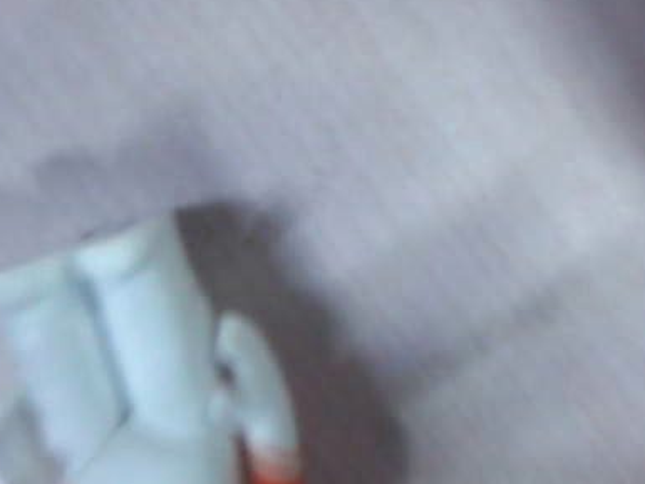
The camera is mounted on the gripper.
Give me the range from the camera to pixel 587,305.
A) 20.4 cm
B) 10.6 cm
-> B) 10.6 cm
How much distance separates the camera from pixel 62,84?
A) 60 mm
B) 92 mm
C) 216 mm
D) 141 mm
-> B) 92 mm
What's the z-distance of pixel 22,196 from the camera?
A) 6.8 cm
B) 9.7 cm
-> B) 9.7 cm
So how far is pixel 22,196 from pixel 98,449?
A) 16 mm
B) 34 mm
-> B) 34 mm
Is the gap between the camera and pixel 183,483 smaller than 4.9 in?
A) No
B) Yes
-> B) Yes
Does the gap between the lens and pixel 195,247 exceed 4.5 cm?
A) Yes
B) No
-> A) Yes
